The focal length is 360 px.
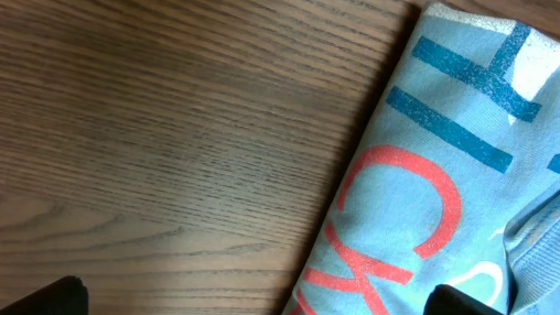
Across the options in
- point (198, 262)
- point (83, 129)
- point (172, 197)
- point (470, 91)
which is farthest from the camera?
point (198, 262)

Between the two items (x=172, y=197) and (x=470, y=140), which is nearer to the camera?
(x=470, y=140)

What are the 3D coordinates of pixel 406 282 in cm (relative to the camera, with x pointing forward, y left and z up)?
(16.3, -5.7, -5.7)

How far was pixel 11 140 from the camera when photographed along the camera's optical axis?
0.158 m

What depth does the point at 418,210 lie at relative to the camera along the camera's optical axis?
0.493 feet

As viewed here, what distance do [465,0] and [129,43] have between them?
5.44 inches

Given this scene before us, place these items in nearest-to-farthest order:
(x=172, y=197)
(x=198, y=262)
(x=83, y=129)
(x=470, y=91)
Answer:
(x=470, y=91) → (x=83, y=129) → (x=172, y=197) → (x=198, y=262)

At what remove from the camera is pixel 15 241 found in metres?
0.183

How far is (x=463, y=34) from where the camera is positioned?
0.132m

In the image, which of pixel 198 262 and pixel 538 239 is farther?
pixel 198 262

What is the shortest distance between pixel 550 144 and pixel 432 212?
4.9 centimetres

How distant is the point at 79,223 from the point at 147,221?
3.5cm

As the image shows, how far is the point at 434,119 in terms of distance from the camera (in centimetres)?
14.0

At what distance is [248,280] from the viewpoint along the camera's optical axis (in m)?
0.211

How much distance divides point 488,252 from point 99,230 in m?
0.190

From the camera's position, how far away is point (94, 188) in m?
0.174

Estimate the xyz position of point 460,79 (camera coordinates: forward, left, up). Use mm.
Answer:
(135, -66, 28)

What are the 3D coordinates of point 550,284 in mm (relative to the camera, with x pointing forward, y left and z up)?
(167, -123, -58)

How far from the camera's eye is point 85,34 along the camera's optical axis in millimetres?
142

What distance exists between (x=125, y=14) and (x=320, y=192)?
12.1cm

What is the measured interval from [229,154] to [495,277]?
0.134 meters

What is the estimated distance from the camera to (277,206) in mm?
189

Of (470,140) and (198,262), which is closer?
(470,140)
